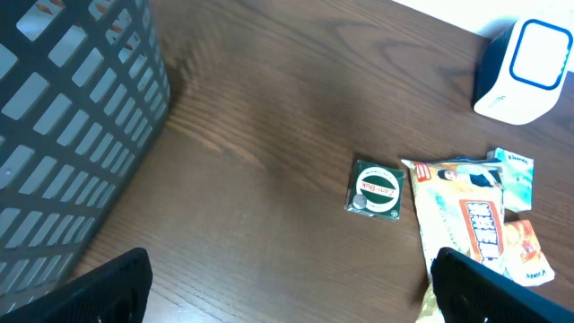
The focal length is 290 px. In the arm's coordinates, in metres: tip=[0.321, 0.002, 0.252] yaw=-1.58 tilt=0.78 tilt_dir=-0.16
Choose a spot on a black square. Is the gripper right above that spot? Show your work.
Black square: pixel (377, 187)
Going straight down, the gripper lands at: (256, 258)
Gap right in the picture ≈ 0.143 m
Gap up in the picture ≈ 0.083 m
Picture right, in the arm's axes = (cos(yaw), sin(yaw)) = (cos(-1.58), sin(-1.58)) = (-0.009, -1.000)
Picture up, in the arm's axes = (-sin(yaw), cos(yaw)) = (1.000, -0.009)
Move = gap right × picture right + gap up × picture up = 0.143 × (-0.009, -1.000) + 0.083 × (1.000, -0.009) = (0.082, -0.144) m
Target = tip + move = (0.321, 0.002) + (0.082, -0.144) = (0.403, -0.142) m
Length of the move = √(0.082² + (-0.144)²) = 0.166 m
Lined up (within 0.02 m)? 0.166 ≥ 0.02, so no
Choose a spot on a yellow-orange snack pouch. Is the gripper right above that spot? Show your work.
Yellow-orange snack pouch: pixel (471, 223)
Going straight down, the gripper lands at: (256, 258)
Gap right in the picture ≈ 0.244 m
Gap up in the picture ≈ 0.038 m
Picture right, in the arm's axes = (cos(yaw), sin(yaw)) = (cos(-1.58), sin(-1.58)) = (-0.009, -1.000)
Picture up, in the arm's axes = (-sin(yaw), cos(yaw)) = (1.000, -0.009)
Move = gap right × picture right + gap up × picture up = 0.244 × (-0.009, -1.000) + 0.038 × (1.000, -0.009) = (0.036, -0.244) m
Target = tip + move = (0.321, 0.002) + (0.036, -0.244) = (0.357, -0.242) m
Length of the move = √(0.036² + (-0.244)²) = 0.247 m
Lined up (within 0.02 m)? 0.247 ≥ 0.02, so no
